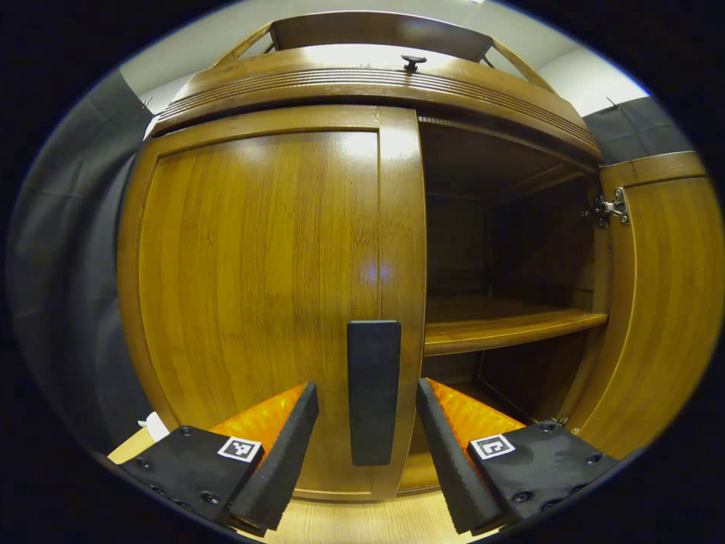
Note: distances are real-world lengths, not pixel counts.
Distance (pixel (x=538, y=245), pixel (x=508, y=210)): 4.6 in.
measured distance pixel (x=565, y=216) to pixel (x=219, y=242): 16.1 in.
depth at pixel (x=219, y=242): 5.9 in.
